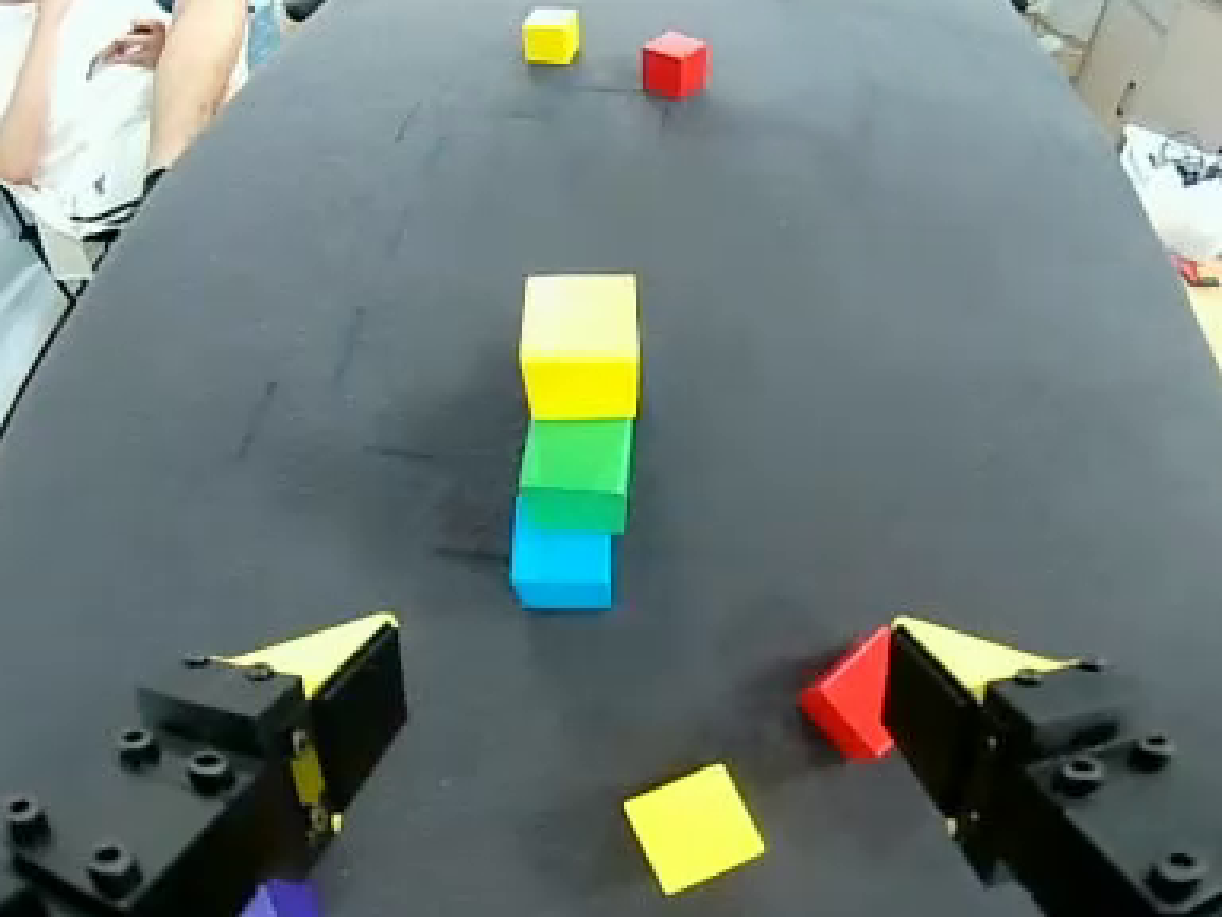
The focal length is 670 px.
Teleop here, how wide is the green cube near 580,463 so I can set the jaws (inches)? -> 1.2
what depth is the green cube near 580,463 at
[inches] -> 7.4
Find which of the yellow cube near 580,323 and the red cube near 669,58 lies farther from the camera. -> red cube
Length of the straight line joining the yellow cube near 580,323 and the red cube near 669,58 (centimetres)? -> 27.3
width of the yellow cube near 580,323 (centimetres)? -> 3.1
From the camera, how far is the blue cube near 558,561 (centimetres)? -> 20.0
